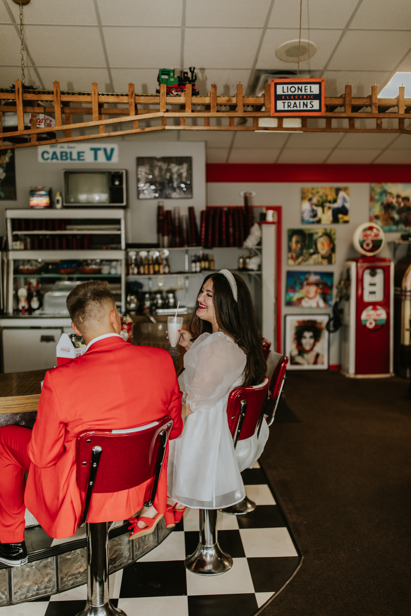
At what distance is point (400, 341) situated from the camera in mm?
6266

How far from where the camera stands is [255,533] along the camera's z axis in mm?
2566

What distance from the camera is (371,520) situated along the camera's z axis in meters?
2.69

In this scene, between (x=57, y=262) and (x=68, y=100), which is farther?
(x=57, y=262)

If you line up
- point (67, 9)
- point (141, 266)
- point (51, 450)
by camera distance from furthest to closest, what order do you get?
1. point (141, 266)
2. point (67, 9)
3. point (51, 450)

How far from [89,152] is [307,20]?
3.32 meters

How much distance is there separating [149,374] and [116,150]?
490 cm

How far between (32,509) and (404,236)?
636cm

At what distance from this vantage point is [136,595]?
205cm

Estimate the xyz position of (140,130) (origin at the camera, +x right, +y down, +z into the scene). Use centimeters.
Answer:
(-46, -125, 290)

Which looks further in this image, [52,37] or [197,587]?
[52,37]

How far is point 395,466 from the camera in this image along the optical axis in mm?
3455

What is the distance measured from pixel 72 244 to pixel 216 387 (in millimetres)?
3969

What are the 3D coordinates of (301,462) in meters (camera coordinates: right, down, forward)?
(0.82, 1.32, 3.54)

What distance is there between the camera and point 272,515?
2764 mm

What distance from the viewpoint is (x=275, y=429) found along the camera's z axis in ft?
13.9

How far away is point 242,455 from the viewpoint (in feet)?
7.55

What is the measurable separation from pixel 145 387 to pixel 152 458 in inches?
11.6

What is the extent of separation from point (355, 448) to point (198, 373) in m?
2.45

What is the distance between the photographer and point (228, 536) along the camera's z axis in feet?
8.34

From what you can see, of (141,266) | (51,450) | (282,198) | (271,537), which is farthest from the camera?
(282,198)

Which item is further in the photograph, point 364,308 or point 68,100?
point 364,308

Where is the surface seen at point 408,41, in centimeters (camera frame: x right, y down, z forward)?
(191, -251, 389)
